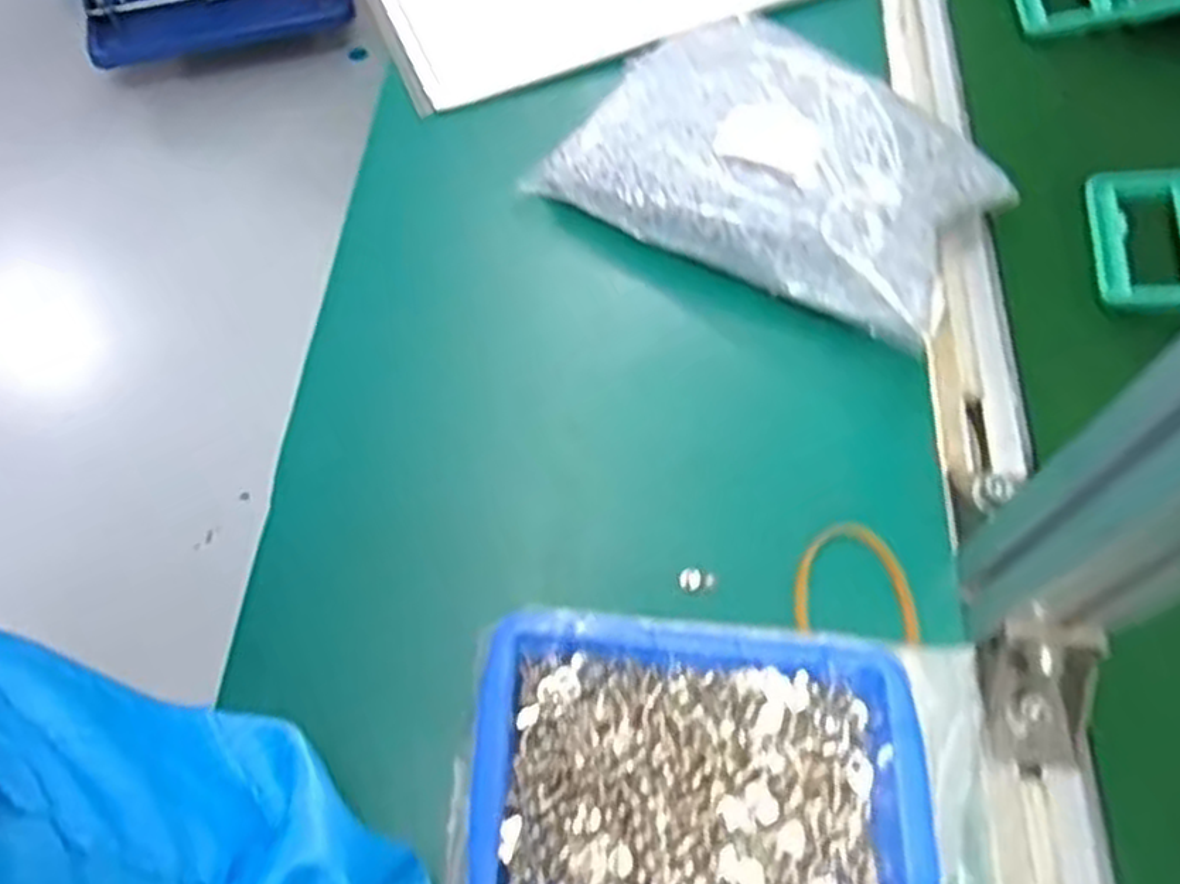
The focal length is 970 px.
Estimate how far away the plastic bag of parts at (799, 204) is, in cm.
51.8
